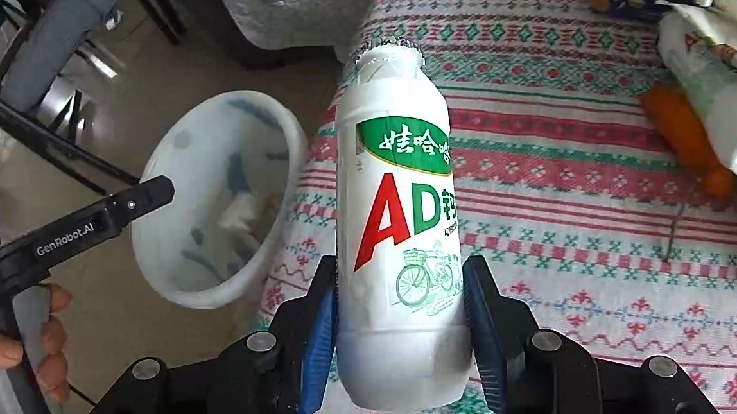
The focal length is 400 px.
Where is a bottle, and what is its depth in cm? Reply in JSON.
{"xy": [402, 230], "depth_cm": 9.9}
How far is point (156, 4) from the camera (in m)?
0.934
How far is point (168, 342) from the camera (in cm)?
59.5
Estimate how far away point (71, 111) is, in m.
1.141
